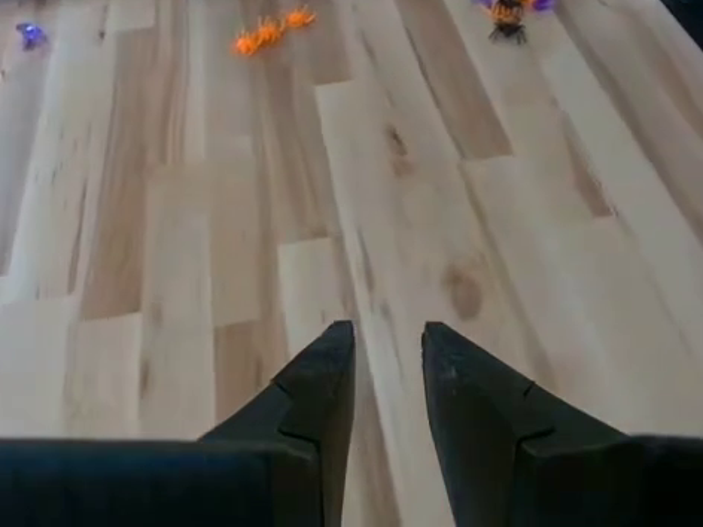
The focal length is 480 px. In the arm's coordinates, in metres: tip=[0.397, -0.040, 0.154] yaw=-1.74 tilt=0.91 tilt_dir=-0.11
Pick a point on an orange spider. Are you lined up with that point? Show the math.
Orange spider: at (301, 18)
Going straight down, the gripper lands at: (394, 469)
Offset right in the picture ~ -0.066 m
Offset up in the picture ~ 0.372 m
Picture right, in the arm's axes = (cos(yaw), sin(yaw)) = (cos(-1.74), sin(-1.74)) = (-0.168, -0.986)
Picture up, in the arm's axes = (-sin(yaw), cos(yaw)) = (0.986, -0.168)
Move = offset right * picture right + offset up * picture up = -0.066 * (-0.168, -0.986) + 0.372 * (0.986, -0.168) = (0.378, 0.003) m
Target = tip + move = (0.397, -0.040) + (0.378, 0.003) = (0.775, -0.037) m
Distance to move = sqrt(0.378**2 + 0.003**2) = 0.378 m
Lined up (within 0.02 m)? 0.378 >= 0.02, so no
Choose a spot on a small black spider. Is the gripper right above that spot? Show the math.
Small black spider: at (510, 29)
Going straight down, the gripper lands at: (394, 469)
Offset right in the picture ~ 0.116 m
Offset up in the picture ~ 0.349 m
Picture right, in the arm's axes = (cos(yaw), sin(yaw)) = (cos(-1.74), sin(-1.74)) = (-0.168, -0.986)
Picture up, in the arm's axes = (-sin(yaw), cos(yaw)) = (0.986, -0.168)
Move = offset right * picture right + offset up * picture up = 0.116 * (-0.168, -0.986) + 0.349 * (0.986, -0.168) = (0.325, -0.173) m
Target = tip + move = (0.397, -0.040) + (0.325, -0.173) = (0.722, -0.213) m
Distance to move = sqrt(0.325**2 + (-0.173)**2) = 0.368 m
Lined up (within 0.02 m)? 0.368 >= 0.02, so no
